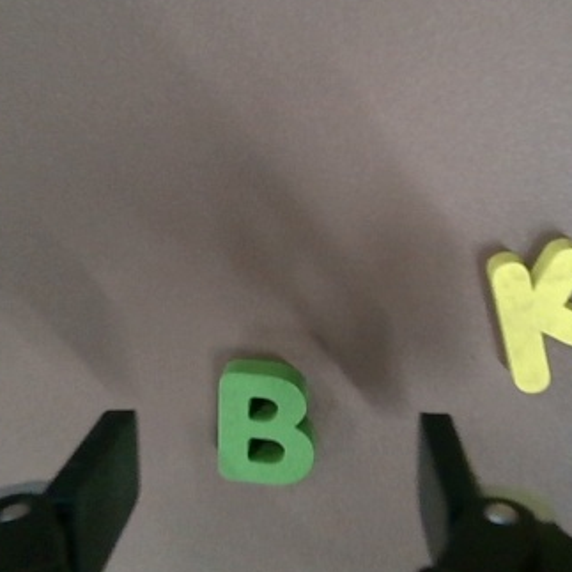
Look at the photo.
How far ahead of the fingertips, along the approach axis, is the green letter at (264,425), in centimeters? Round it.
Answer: 1
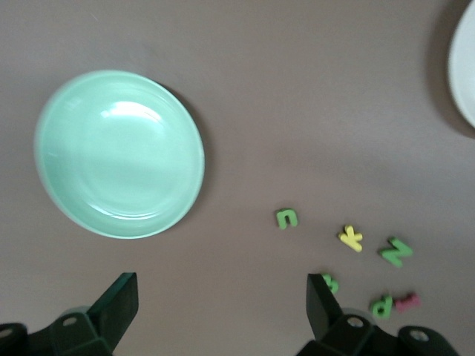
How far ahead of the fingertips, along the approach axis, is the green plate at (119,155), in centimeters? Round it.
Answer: 20
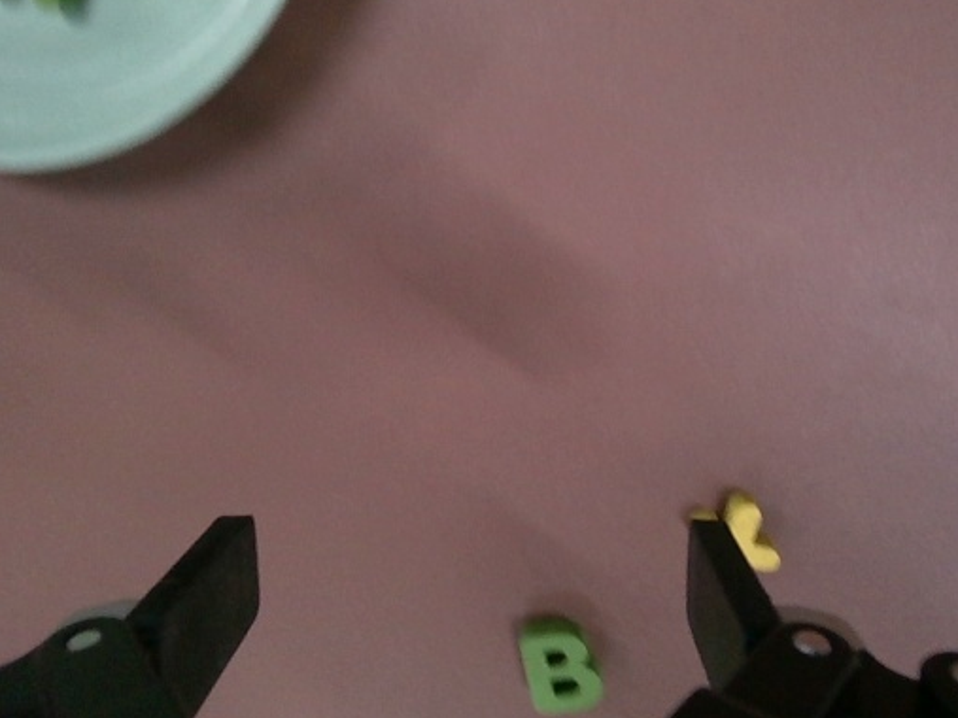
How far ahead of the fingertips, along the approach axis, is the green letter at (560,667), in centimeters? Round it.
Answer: 8
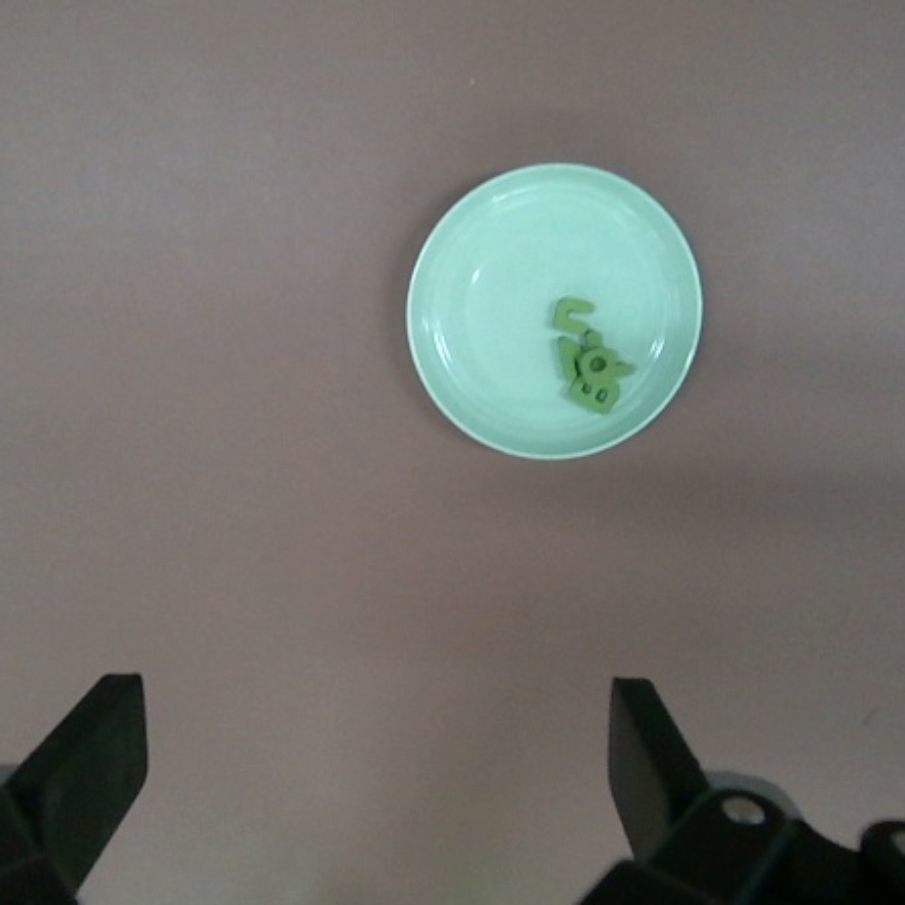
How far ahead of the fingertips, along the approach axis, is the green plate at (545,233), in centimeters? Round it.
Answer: 40
